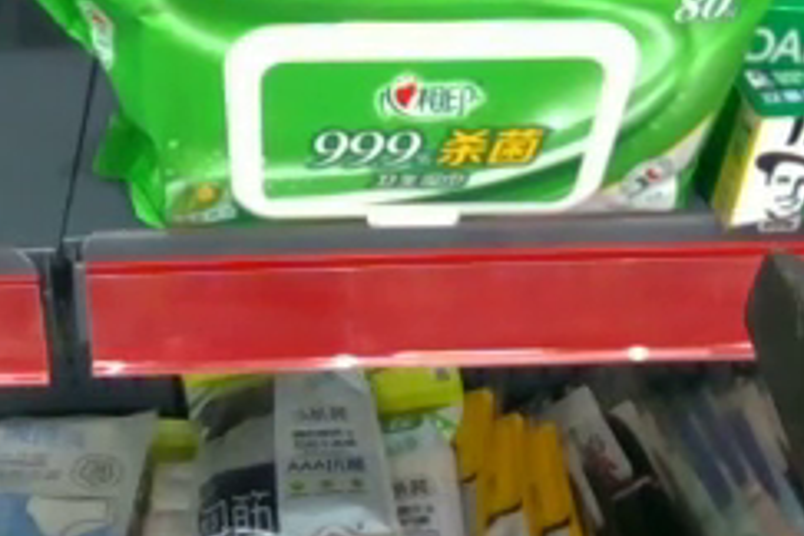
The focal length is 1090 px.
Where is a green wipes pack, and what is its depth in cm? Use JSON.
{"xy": [408, 47], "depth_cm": 31.5}
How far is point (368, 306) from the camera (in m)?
0.381
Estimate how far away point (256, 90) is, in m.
0.324
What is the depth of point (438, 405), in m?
0.773
